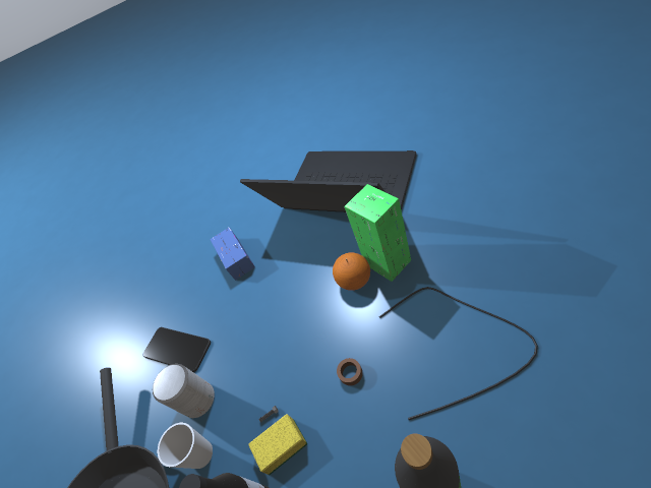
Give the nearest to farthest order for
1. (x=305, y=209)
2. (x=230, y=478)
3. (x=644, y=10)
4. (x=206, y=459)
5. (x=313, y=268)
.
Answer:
(x=230, y=478), (x=206, y=459), (x=313, y=268), (x=305, y=209), (x=644, y=10)

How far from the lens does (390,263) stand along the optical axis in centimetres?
83.8

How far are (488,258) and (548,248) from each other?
0.118 meters

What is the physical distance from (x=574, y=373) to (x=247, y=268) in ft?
2.332

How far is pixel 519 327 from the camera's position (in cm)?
74.2

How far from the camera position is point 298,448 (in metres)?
0.714

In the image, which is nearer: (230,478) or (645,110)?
(230,478)

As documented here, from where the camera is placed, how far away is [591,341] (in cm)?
69.9

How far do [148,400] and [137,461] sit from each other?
4.89 inches

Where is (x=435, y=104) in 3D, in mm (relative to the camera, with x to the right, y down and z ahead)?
(331, -419, 1211)

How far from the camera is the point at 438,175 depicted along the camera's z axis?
1.033 metres

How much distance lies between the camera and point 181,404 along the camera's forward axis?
754 mm

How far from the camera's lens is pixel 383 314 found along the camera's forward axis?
32.88 inches

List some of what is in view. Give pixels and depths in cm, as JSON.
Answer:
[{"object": "cup", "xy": [180, 446], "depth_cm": 75.3}, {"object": "box", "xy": [232, 253], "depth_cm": 99.4}, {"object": "can", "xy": [183, 390], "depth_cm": 74.2}]

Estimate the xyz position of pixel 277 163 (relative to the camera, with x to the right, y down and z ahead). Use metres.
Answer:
(-0.150, -0.251, 1.253)

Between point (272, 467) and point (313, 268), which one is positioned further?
point (313, 268)

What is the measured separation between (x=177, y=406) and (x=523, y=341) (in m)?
0.647

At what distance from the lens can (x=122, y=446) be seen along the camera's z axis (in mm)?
774
